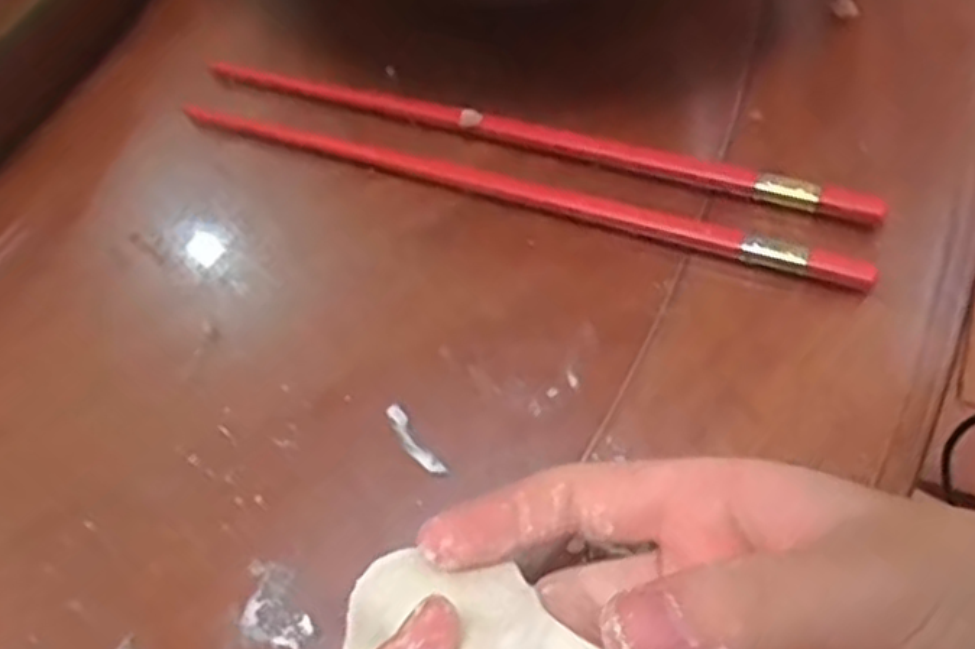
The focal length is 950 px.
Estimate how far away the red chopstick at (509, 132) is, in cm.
30.9
